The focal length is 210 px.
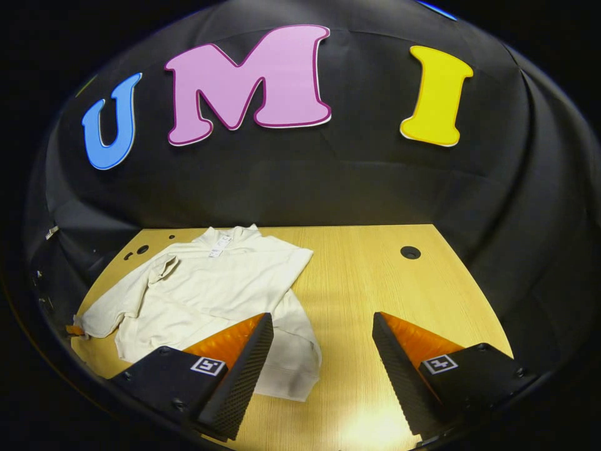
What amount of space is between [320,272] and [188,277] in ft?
1.066

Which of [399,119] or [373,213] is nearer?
[399,119]

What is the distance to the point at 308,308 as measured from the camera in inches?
13.97

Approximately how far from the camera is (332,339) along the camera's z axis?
289 millimetres

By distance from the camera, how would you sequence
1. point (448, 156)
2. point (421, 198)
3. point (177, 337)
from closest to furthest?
point (177, 337), point (448, 156), point (421, 198)

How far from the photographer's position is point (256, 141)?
399 mm

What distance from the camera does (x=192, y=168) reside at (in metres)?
0.445

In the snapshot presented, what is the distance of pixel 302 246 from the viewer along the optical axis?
20.83 inches

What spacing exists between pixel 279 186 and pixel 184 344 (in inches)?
17.93

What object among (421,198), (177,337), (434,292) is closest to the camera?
(177,337)

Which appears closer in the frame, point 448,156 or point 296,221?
point 448,156

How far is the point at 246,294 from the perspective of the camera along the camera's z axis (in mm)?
373

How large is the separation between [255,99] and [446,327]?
62.9 cm

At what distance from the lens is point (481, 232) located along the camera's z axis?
0.487 metres

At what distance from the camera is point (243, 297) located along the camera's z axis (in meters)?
0.366

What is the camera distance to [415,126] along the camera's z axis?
0.349 metres

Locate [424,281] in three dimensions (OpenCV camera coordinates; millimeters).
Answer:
(273, 141, 368)

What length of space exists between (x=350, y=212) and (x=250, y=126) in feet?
1.193

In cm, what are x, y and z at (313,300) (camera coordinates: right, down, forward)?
(2.3, 16.8, 37.0)

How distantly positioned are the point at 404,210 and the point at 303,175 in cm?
31.2

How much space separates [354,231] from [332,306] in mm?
283

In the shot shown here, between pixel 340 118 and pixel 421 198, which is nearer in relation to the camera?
pixel 340 118

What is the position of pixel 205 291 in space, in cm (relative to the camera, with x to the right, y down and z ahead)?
(-21.4, 16.1, 38.6)
